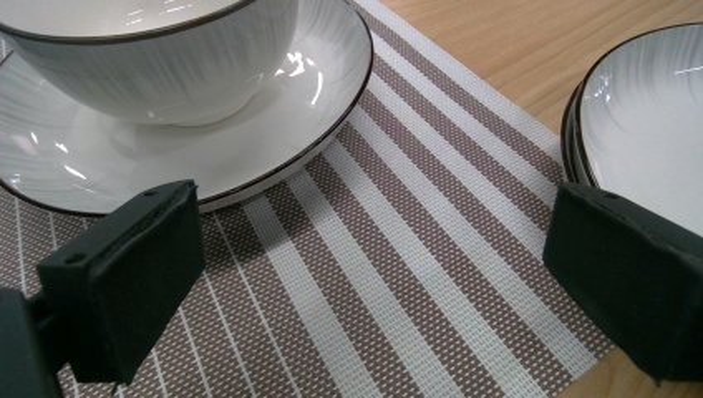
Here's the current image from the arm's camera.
Q1. Can you tell how much farther the camera is from the spot at pixel (42, 135) than from the spot at pixel (607, 291)? A rough figure will do.
A1. 9 centimeters

Q2. Seen from the camera, which is farther off, the spot at pixel (518, 108) or the spot at pixel (506, 247)?
A2. The spot at pixel (518, 108)

Q3. What's the camera's distance to the spot at pixel (688, 131)? A rough figure will do.
A3. 16 centimeters

Q4. Distance between the spot at pixel (42, 135) and the spot at pixel (607, 291) please
A rough figure will do.
A4. 23 centimeters

Q5. Which lies at the greater depth: the spot at pixel (244, 231) or the spot at pixel (126, 269)?
A5. The spot at pixel (244, 231)

